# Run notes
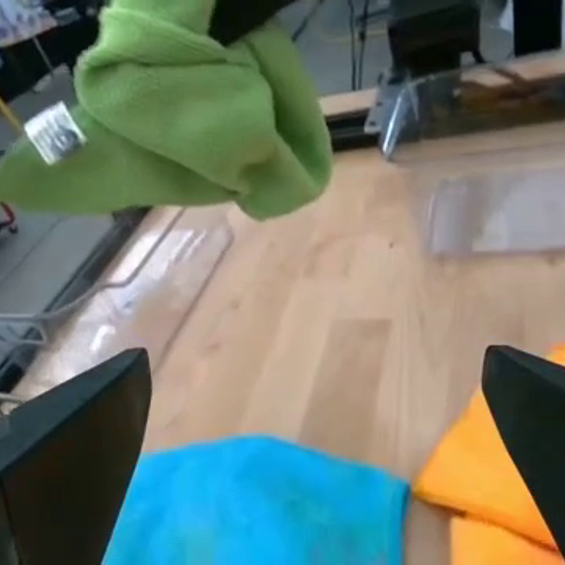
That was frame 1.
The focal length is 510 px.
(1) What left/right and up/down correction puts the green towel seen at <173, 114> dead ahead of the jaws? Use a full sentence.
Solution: For the TCP to aim directly at the green towel seen at <173, 114>, the required in-plane correction is 52mm left and 51mm up.
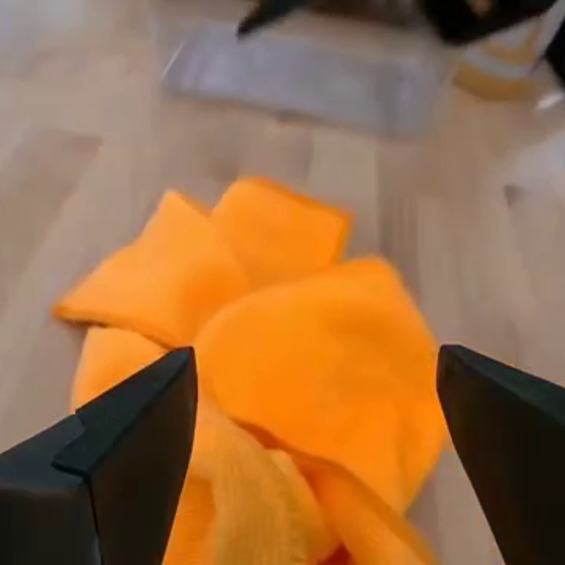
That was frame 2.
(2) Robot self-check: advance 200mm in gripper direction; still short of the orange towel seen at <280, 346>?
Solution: No
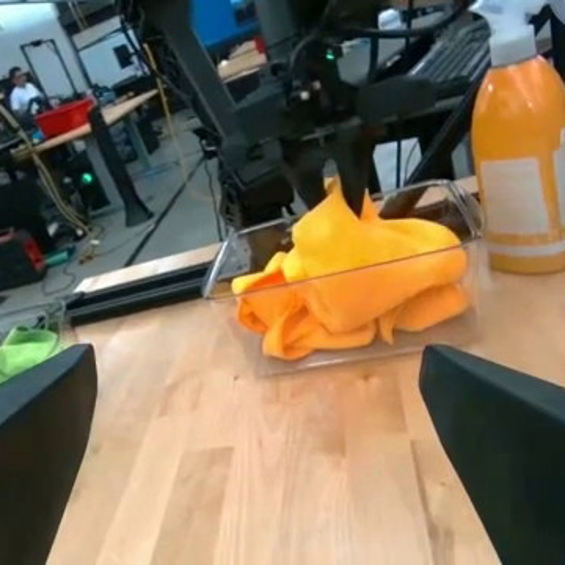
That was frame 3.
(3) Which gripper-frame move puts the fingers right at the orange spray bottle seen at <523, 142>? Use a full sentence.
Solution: Relative to the gripper's fingertips, the orange spray bottle seen at <523, 142> is positioned 256mm right, 25mm up and 356mm forward.
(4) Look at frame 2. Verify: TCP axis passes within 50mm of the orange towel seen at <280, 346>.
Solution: Yes
